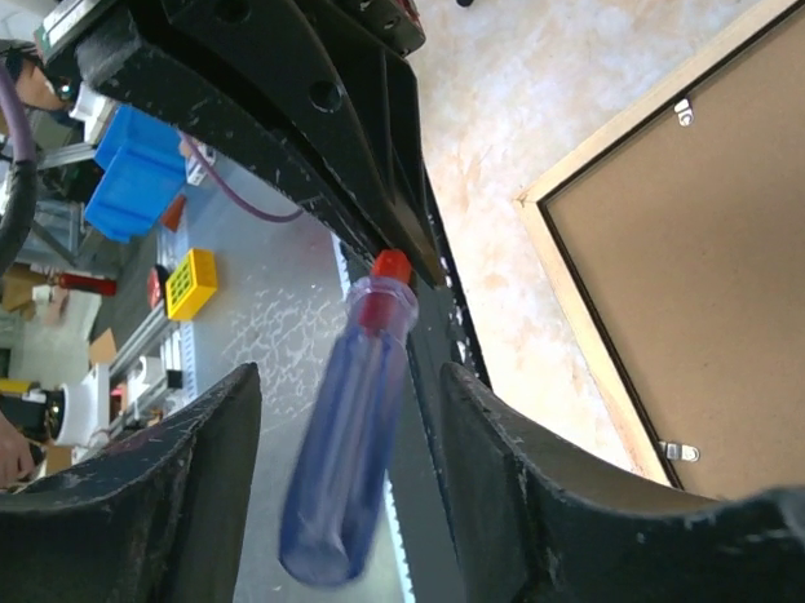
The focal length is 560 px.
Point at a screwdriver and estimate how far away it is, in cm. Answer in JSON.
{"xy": [335, 487], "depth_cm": 10.4}
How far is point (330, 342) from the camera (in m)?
0.56
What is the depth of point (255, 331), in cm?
68.4
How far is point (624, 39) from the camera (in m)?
0.37
